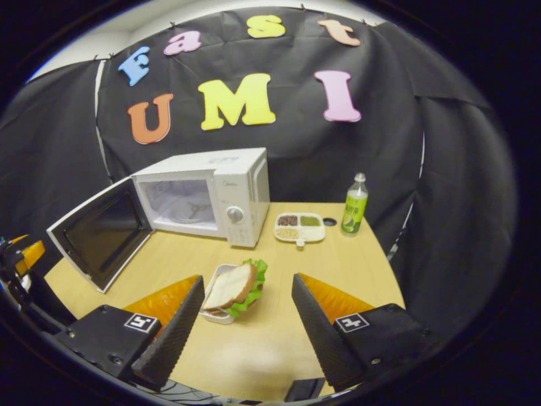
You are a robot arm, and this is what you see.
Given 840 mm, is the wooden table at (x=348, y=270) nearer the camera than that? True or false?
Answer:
true
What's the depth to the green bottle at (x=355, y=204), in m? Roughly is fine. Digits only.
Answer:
0.47
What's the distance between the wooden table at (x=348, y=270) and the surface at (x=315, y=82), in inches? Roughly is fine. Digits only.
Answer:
33
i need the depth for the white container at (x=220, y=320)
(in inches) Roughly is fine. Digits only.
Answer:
10
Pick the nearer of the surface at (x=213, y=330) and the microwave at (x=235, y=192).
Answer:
surface at (x=213, y=330)
